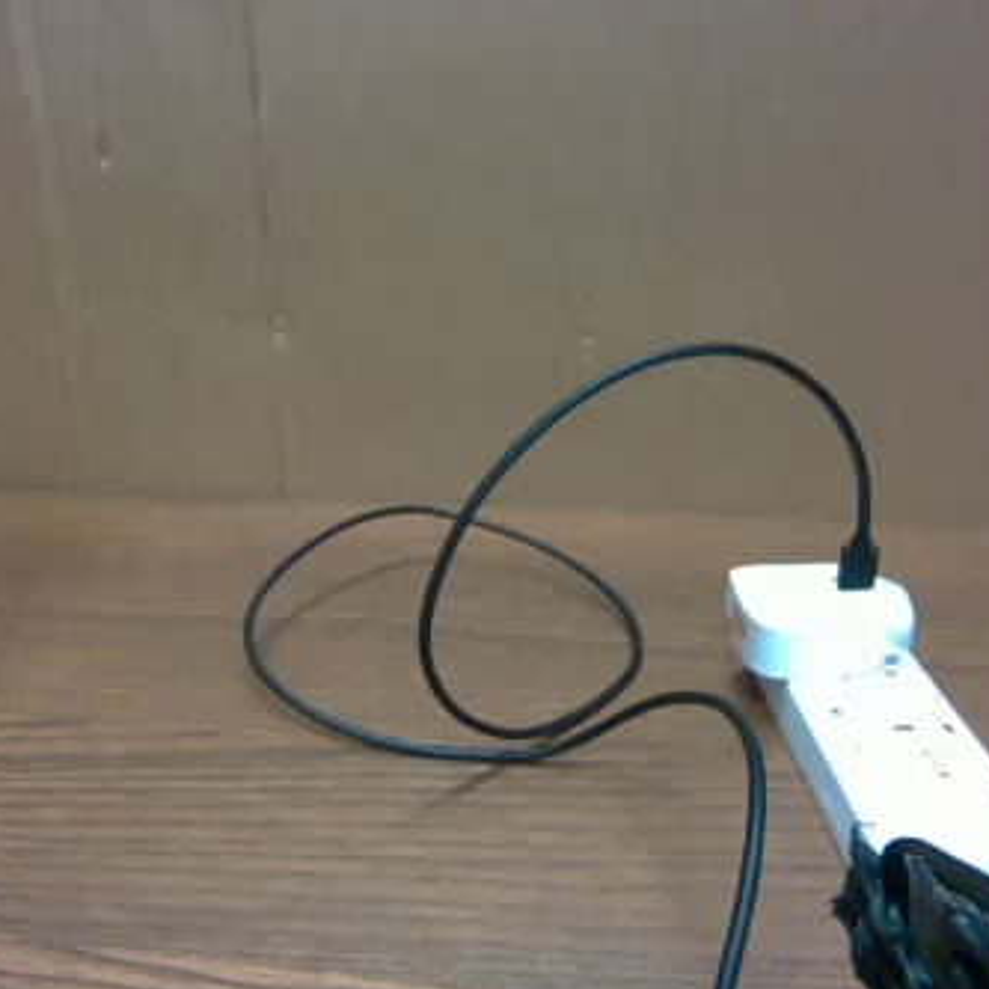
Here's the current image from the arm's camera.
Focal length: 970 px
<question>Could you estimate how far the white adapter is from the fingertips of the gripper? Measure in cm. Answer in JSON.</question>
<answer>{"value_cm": 30.9}</answer>
